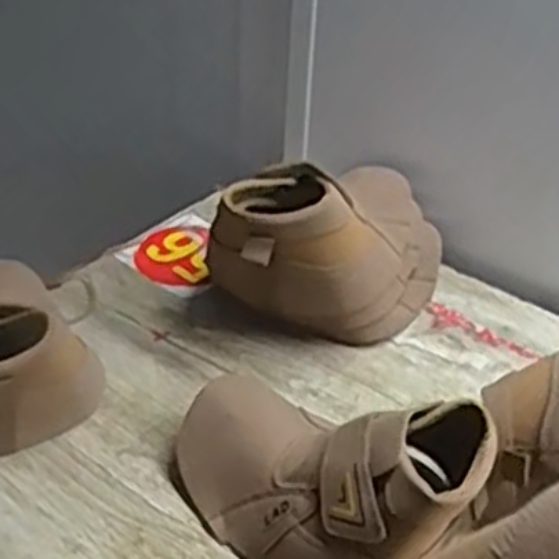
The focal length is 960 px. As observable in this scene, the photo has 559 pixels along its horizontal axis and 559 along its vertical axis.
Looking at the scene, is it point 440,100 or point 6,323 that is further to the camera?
point 440,100

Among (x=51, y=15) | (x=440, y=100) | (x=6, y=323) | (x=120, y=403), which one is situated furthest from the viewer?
(x=51, y=15)

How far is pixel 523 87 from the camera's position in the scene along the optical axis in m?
0.856

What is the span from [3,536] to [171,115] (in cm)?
127.0

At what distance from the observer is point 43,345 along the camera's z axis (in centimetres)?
64.8

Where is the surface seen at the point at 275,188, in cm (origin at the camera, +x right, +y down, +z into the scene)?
(-0.3, -7.4, 78.5)

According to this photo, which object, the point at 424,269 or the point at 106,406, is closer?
the point at 106,406

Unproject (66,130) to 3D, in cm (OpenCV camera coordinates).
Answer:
(-41.2, -28.8, 190.0)

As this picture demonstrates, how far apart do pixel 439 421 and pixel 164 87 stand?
50.91 inches

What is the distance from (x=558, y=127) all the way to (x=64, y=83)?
1221mm

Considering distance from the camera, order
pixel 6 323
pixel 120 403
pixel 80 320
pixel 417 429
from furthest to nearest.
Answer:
pixel 80 320
pixel 120 403
pixel 6 323
pixel 417 429

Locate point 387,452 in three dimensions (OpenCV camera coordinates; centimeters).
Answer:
(6.7, 10.7, 58.4)

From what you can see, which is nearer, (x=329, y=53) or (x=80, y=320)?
(x=80, y=320)

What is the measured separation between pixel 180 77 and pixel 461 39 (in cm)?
96.0

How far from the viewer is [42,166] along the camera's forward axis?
1.954 meters

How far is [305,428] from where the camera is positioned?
67.5cm

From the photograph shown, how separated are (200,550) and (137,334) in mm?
243

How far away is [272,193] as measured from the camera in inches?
30.89

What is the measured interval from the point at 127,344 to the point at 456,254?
0.349m

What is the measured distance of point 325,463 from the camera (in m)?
0.615

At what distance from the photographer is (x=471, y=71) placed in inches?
35.17

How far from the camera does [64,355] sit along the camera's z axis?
0.670m

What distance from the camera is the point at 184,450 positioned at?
2.247ft
